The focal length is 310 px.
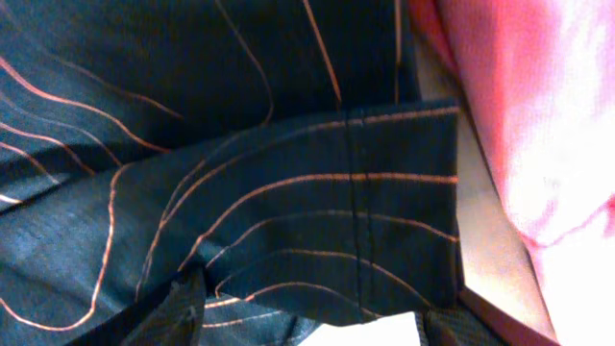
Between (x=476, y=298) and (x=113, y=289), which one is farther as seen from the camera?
(x=113, y=289)

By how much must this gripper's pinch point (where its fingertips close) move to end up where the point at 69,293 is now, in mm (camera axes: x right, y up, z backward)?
(-76, -5, -5)

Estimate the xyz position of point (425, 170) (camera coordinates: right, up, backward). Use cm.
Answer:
(2.6, 0.0, -6.8)

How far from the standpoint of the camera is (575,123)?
67 millimetres

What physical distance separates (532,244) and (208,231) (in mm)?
89

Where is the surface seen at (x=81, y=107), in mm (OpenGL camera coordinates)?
(-58, 17, -80)

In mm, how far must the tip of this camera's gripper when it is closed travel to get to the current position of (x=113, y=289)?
60

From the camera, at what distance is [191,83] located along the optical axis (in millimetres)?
77

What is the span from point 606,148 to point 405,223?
0.05 m

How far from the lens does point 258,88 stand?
0.249 ft

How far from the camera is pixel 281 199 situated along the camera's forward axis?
0.255ft

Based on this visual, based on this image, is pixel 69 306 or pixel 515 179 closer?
pixel 515 179

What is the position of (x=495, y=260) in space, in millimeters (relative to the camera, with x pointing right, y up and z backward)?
(58, -27, -95)

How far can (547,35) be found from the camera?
0.06 meters

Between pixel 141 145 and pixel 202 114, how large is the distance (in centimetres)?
2.0

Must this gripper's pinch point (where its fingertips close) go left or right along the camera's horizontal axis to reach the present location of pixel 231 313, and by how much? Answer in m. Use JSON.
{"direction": "left", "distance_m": 0.024}

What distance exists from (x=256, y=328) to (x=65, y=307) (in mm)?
63

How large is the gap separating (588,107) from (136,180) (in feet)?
0.35

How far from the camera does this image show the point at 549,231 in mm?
80

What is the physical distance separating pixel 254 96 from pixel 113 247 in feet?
0.20

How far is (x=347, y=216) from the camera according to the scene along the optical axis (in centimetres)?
7.5

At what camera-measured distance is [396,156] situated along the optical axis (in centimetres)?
6.9

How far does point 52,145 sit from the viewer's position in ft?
0.28

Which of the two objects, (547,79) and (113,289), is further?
(113,289)
